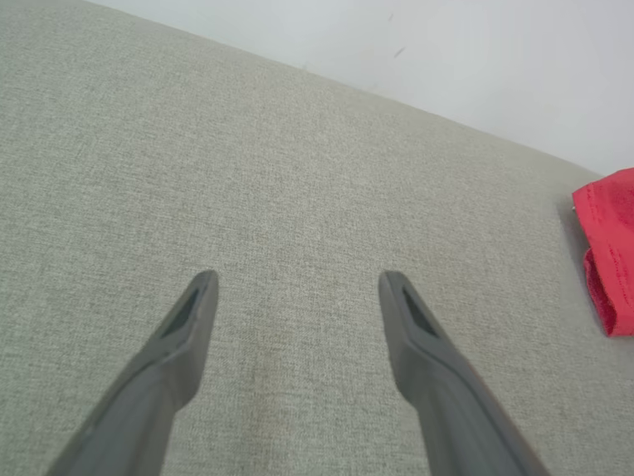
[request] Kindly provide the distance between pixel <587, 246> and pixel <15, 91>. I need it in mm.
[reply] Approximately 421 mm
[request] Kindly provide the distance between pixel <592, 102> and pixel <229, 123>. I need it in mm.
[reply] Approximately 619 mm
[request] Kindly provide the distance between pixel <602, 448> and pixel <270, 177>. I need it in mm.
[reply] Approximately 234 mm
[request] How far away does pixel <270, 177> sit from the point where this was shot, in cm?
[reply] Approximately 24.6 cm
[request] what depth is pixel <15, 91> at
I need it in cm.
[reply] Approximately 22.5 cm
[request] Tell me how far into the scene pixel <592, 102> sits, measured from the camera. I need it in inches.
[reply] Approximately 25.1 in
